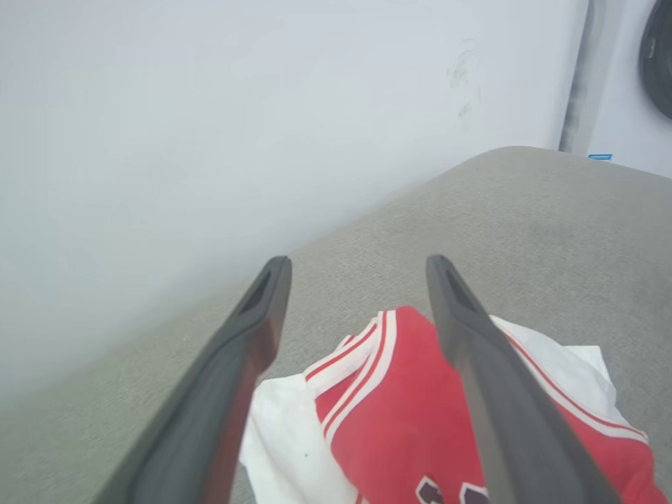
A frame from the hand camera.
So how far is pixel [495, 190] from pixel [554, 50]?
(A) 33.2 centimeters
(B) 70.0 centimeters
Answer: B
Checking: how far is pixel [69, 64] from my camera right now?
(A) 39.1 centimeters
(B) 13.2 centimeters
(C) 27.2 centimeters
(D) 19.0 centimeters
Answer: A
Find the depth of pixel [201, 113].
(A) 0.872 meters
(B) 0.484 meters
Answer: B
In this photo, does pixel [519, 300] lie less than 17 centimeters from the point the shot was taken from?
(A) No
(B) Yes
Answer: A
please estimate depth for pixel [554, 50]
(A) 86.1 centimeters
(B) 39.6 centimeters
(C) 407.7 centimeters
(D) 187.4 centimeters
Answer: A
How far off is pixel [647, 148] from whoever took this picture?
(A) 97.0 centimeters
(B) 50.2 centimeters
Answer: A
